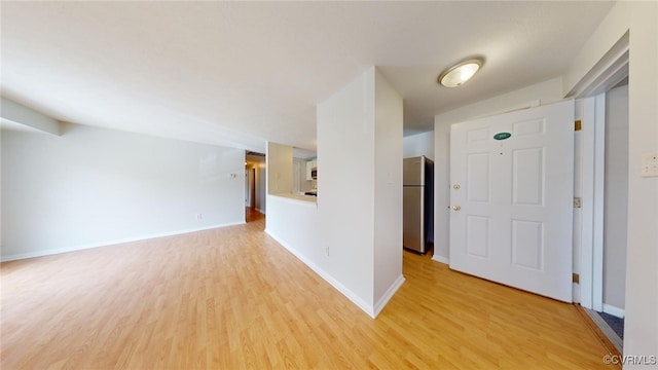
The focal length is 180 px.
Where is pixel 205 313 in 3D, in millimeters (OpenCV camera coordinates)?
(-1112, 1158, 1627)

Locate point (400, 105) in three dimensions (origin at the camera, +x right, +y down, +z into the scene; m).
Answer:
(0.82, -0.91, 2.07)

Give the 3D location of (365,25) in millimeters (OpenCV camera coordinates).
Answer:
(234, -1024, 1160)

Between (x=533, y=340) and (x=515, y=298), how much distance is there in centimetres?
60

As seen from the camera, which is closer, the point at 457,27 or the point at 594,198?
the point at 457,27

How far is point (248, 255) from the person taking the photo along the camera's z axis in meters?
2.96

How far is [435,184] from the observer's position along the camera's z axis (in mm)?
2705

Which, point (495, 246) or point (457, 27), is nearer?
point (457, 27)

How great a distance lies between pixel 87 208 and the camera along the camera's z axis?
3330 mm

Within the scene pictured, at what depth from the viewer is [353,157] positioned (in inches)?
70.9

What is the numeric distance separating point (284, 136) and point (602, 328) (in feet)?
14.4

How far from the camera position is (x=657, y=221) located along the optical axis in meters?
0.81

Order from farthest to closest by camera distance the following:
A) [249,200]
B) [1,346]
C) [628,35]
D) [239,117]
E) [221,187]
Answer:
[249,200] > [221,187] > [239,117] > [1,346] > [628,35]

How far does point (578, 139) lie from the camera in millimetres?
1658

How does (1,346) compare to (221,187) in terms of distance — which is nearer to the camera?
(1,346)

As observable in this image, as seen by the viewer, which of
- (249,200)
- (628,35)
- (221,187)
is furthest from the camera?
(249,200)

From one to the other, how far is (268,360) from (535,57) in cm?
304

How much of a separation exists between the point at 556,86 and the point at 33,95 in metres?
5.69

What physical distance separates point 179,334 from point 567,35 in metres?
3.59

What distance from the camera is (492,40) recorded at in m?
1.30

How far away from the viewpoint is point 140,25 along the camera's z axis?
3.78ft

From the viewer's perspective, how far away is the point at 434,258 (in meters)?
2.66

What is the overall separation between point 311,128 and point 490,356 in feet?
10.9
